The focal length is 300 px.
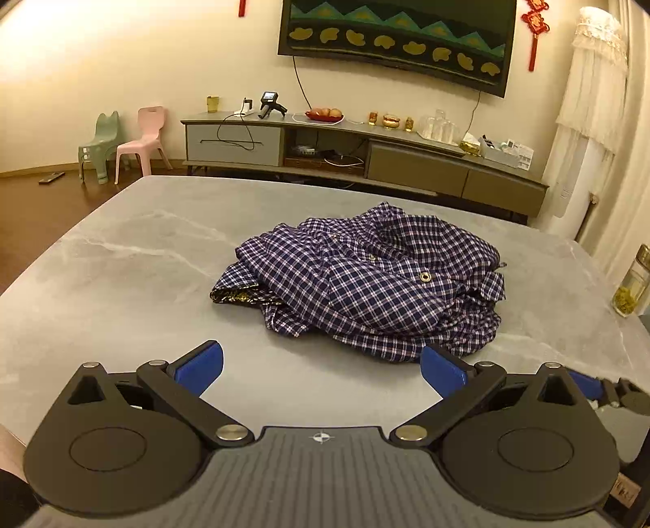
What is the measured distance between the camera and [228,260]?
467mm

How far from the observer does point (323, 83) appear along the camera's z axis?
165.6 cm

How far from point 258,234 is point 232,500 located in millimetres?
511

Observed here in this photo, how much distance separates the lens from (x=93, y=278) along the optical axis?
1.289ft

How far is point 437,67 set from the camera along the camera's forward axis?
139.6 centimetres

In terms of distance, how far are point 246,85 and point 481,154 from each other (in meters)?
1.602

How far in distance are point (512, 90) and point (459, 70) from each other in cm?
40.7

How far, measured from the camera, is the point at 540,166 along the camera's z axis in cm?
163.8

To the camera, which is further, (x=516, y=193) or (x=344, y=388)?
(x=516, y=193)

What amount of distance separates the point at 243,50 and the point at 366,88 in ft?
2.862

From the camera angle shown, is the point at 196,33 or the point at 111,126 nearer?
the point at 196,33

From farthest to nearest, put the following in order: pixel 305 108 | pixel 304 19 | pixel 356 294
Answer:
pixel 305 108 → pixel 304 19 → pixel 356 294

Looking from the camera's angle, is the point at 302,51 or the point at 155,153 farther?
the point at 155,153

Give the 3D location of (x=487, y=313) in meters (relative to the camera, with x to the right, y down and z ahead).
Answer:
(0.215, 0.051, 0.358)

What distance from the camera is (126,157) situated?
2028mm

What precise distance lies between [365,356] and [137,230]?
48.6 cm

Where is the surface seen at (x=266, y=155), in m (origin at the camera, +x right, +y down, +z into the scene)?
(-0.342, -0.710, 1.687)

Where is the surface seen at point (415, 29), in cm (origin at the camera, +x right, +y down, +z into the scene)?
(52.9, -142.4, 127.2)

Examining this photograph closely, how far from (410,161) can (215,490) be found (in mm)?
1724

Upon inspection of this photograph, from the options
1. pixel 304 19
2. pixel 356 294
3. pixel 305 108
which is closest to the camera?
pixel 356 294

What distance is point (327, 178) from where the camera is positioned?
67.09 inches

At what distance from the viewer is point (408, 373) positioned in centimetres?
32.4

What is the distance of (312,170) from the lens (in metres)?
1.713
